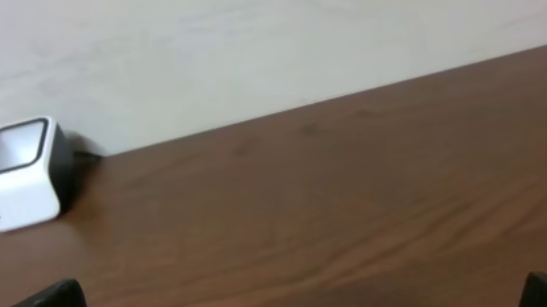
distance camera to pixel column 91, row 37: 535 mm.
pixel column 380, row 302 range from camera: 292 mm.
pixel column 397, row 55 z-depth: 584 mm.
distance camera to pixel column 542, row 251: 296 mm.
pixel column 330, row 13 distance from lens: 549 mm.
